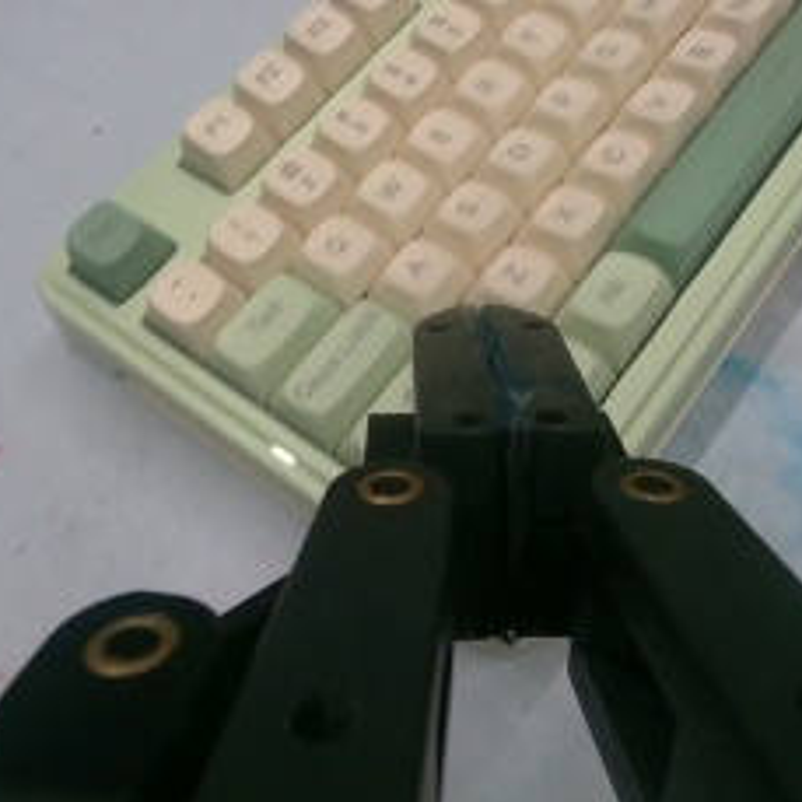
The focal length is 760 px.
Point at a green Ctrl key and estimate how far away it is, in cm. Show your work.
Pixel: (120, 250)
Edges: (89, 280), (139, 218)
Span in the image = sqrt((139 - 89)**2 + (280 - 218)**2) = 80 px
True span ~ 1.8 cm
Distance from the camera = focal length * true span / span in the image = 760 * 1.8 / 80 = 17.1 cm
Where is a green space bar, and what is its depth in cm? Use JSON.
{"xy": [670, 232], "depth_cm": 15.7}
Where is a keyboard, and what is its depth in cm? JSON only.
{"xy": [569, 159], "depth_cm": 17.4}
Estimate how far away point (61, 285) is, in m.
0.179
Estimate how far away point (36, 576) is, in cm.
17.8
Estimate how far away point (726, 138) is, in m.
0.167
